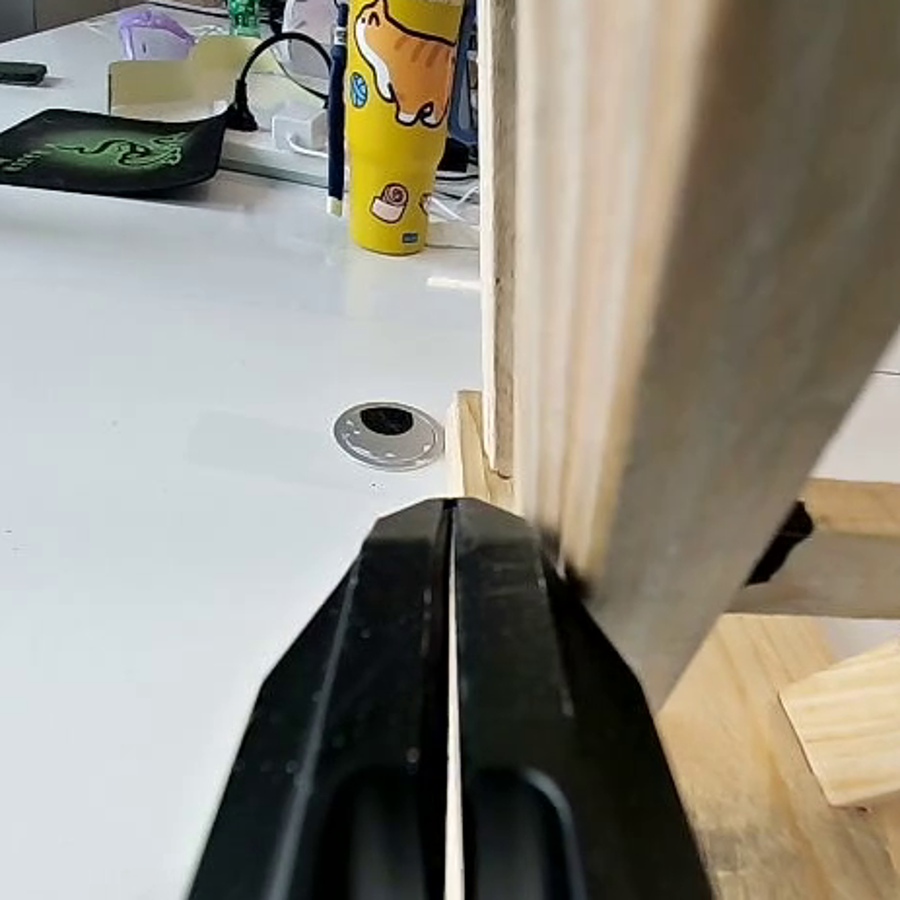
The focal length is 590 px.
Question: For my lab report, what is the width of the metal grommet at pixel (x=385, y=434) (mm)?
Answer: 56 mm

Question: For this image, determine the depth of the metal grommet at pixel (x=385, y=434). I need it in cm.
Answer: Depth: 30.6 cm.

